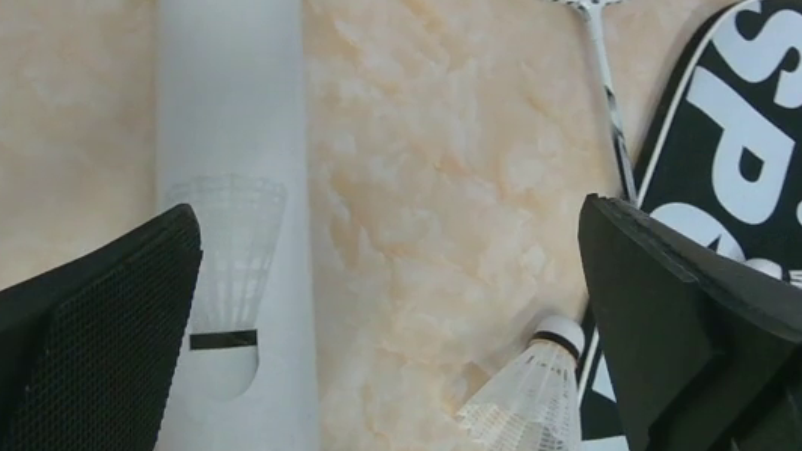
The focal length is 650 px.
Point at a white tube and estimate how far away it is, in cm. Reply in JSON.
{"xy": [238, 445], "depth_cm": 23.9}
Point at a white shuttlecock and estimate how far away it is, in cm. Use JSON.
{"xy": [517, 417], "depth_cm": 30.4}
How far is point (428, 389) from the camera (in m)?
0.333
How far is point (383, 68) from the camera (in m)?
0.361
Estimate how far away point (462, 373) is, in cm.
34.2
